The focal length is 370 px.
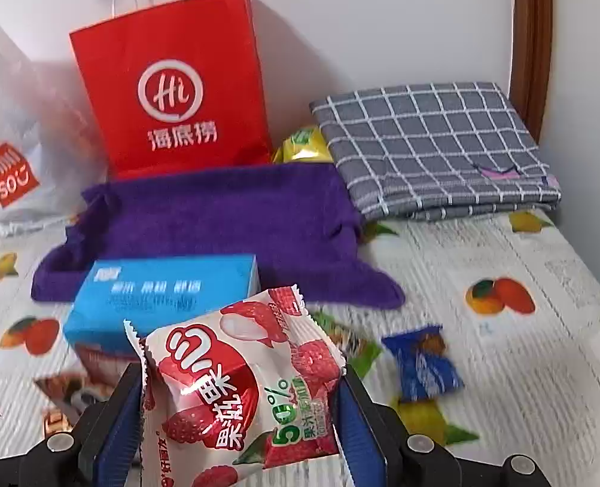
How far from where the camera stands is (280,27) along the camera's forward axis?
48.1 cm

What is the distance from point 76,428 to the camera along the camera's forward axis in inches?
2.62

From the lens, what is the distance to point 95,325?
246 mm

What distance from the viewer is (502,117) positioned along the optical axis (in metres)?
0.513

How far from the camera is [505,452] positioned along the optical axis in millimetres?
206

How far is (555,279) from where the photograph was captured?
33.7 centimetres

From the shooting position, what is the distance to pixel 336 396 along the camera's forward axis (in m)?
0.101

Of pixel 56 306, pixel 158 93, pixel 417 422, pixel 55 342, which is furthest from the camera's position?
pixel 158 93

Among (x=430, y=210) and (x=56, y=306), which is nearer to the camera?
(x=56, y=306)

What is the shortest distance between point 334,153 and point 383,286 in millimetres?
212

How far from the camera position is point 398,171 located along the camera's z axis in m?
0.449

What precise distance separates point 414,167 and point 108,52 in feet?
1.352

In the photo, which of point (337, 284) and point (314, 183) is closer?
point (337, 284)

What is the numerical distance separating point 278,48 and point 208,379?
52.3cm

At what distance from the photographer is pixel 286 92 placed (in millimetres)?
544

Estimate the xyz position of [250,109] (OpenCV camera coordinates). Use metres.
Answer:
(-0.058, -0.171, 0.446)

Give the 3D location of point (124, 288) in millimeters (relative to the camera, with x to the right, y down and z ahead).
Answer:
(-141, 35, 272)

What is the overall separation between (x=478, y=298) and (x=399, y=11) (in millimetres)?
433

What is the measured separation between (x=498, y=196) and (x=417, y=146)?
0.132m

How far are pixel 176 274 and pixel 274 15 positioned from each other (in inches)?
16.22

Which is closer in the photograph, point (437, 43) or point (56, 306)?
point (56, 306)

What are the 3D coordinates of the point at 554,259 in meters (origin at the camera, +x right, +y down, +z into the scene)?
(0.305, 0.011, 0.362)

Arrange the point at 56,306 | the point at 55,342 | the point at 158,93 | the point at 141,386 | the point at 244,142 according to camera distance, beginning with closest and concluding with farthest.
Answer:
the point at 141,386
the point at 55,342
the point at 56,306
the point at 158,93
the point at 244,142
